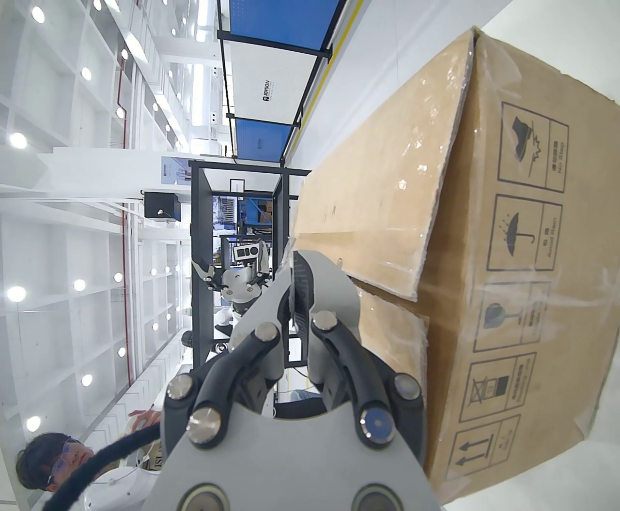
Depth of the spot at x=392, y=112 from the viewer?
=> 14.3 cm.
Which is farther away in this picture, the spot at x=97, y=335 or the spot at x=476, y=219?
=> The spot at x=97, y=335.
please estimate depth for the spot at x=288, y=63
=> 226.3 cm.
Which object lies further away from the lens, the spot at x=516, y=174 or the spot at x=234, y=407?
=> The spot at x=516, y=174.
